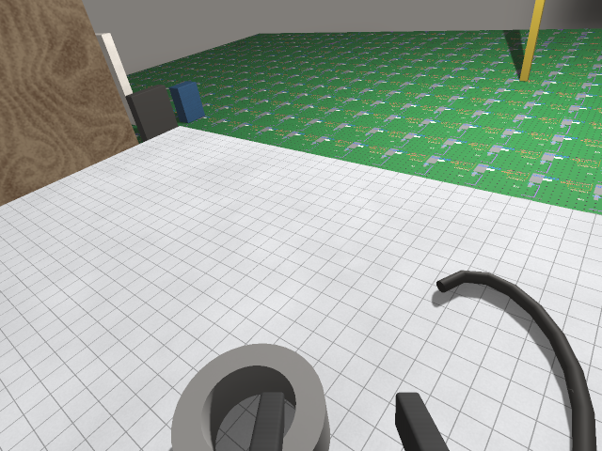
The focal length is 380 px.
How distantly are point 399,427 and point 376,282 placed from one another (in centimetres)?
8.8

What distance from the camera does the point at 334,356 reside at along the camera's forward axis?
15.9 cm

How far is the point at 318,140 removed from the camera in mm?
2117

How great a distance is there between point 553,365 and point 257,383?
11.4 centimetres

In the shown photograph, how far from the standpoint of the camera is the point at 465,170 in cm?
164.5

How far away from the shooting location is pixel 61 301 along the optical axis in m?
0.210

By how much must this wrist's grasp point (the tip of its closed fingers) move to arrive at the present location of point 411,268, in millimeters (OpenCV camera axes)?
(46, -33, 82)

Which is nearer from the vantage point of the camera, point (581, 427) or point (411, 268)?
point (581, 427)

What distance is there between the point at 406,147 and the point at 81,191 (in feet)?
5.839

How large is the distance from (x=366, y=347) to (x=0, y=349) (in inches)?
7.04

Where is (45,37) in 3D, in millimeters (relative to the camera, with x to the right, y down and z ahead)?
(-289, -214, 427)

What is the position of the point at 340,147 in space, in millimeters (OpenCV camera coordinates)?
(212, -412, 1997)

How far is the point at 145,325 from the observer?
7.37 inches

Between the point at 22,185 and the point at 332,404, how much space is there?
475 millimetres

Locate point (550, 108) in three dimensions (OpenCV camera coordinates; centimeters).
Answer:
(137.3, -64.4, 207.1)

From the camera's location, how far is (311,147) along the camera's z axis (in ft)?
6.742

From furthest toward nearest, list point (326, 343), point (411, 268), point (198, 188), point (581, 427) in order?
point (198, 188)
point (411, 268)
point (326, 343)
point (581, 427)

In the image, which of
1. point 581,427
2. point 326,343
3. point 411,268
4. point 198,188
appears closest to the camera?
point 581,427

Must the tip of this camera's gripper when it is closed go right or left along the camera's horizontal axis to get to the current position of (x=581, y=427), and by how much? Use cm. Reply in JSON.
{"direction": "right", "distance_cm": 7.8}

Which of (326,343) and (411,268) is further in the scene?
(411,268)

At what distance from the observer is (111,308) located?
200 millimetres

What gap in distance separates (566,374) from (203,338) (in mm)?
147

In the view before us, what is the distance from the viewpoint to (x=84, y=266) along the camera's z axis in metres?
0.234

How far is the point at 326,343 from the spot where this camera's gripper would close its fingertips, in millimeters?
51

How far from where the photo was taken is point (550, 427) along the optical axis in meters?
0.126

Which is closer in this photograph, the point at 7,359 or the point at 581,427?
the point at 581,427
